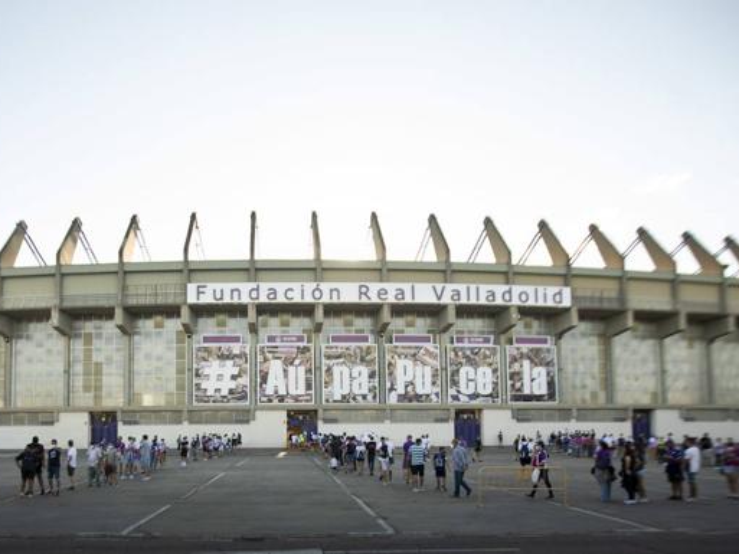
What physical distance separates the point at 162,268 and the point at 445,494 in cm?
3935

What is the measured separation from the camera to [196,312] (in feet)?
219

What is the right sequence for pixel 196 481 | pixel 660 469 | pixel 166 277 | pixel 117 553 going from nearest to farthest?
pixel 117 553 < pixel 196 481 < pixel 660 469 < pixel 166 277

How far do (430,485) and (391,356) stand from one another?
32.7 meters

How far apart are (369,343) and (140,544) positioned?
4984 centimetres

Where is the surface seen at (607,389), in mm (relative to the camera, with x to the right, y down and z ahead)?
(18848, 8914, 70610)

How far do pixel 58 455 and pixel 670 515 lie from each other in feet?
66.3

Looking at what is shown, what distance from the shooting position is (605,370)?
233ft

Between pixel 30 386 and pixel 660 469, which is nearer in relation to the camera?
pixel 660 469

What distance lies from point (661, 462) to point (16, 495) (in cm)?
3591

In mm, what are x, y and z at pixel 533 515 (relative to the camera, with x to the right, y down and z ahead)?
(4299, 6263, 23288)

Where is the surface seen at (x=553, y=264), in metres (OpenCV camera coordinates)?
(14.54, -1.02, 70.18)

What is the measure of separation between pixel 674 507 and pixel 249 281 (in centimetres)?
4233

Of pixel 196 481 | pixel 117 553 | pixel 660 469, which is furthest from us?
pixel 660 469

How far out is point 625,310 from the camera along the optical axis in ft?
224

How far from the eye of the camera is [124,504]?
26864mm

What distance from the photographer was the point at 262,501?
27305 mm

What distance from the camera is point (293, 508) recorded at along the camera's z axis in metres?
25.1

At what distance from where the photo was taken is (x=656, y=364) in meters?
72.5

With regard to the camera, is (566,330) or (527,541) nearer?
(527,541)

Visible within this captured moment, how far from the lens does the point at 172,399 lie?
218ft

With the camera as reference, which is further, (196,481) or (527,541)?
(196,481)

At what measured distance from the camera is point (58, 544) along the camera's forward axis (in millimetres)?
17815
